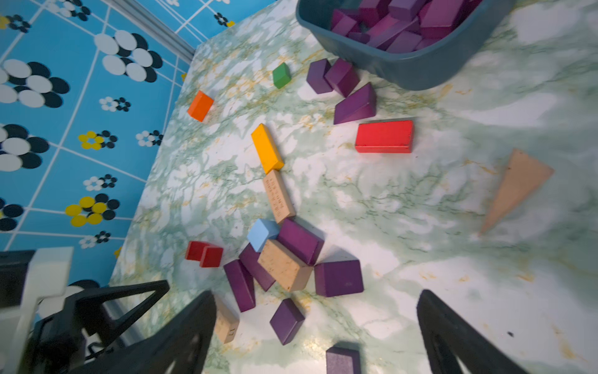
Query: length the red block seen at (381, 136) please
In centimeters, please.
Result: 5.8
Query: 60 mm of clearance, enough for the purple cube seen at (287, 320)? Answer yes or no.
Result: Yes.
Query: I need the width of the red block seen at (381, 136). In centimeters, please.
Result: 3.2
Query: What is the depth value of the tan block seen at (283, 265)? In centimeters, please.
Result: 23.4
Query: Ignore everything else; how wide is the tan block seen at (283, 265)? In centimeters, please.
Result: 3.3
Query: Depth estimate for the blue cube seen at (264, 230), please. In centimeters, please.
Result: 26.2
